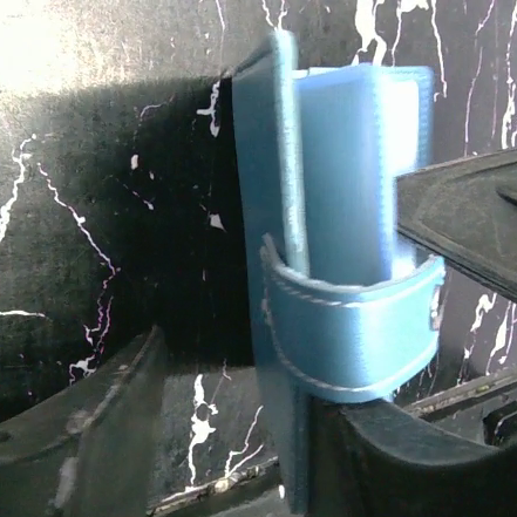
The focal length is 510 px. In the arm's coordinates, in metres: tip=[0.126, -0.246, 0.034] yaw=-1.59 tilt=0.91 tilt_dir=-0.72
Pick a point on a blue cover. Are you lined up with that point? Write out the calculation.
Blue cover: pixel (332, 123)
Going straight down, the gripper lands at: (180, 329)
Error right in the image ≈ -0.001 m
Error up in the image ≈ 0.061 m
Image right, in the arm's axes = (cos(yaw), sin(yaw)) = (cos(-1.59), sin(-1.59)) = (-0.019, -1.000)
Image up, in the arm's axes = (-sin(yaw), cos(yaw)) = (1.000, -0.019)
Move = error right × image right + error up × image up = -0.001 × (-0.019, -1.000) + 0.061 × (1.000, -0.019) = (0.061, 0.000) m
Goal = tip + move = (0.126, -0.246) + (0.061, 0.000) = (0.187, -0.246) m
Length of the move = √(0.061² + 0.000²) = 0.061 m
Lined up (within 0.02 m)? 0.061 ≥ 0.02, so no
